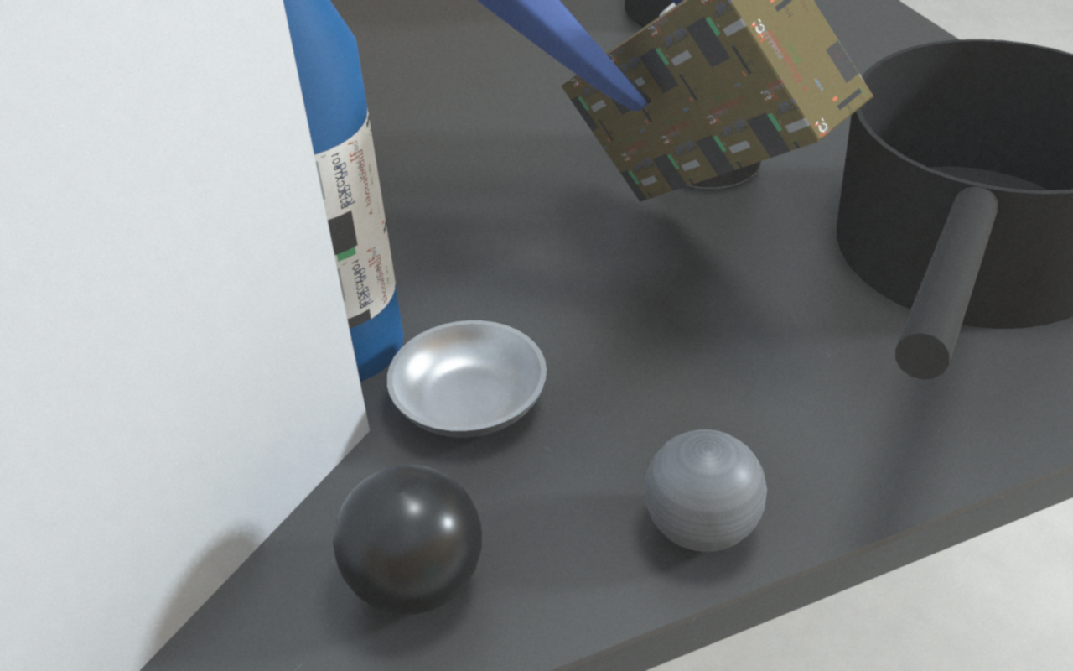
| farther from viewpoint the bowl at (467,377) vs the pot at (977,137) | pot |
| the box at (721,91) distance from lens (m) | 0.551 |
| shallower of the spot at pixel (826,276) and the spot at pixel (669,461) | spot at pixel (669,461) |
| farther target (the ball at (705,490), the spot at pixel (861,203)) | spot at pixel (861,203) |
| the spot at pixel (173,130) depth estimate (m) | 0.417 |
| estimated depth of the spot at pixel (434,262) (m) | 0.716 |
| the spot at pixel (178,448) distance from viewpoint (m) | 0.477 |
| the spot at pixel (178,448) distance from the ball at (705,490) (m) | 0.229 |
